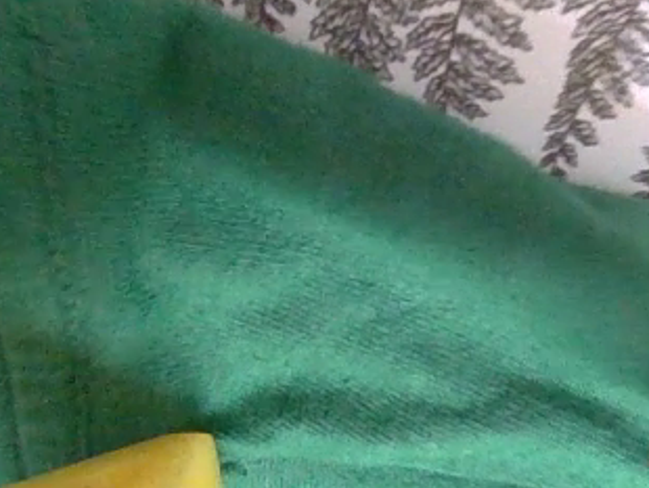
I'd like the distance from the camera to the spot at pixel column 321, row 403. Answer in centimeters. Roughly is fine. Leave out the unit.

10

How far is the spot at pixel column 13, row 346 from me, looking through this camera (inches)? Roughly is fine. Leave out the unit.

4

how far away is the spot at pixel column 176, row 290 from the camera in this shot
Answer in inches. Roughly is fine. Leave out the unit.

4

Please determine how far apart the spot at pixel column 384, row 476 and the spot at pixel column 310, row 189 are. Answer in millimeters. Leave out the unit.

45

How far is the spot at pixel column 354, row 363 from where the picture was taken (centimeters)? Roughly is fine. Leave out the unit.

9

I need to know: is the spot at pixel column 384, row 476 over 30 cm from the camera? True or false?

false

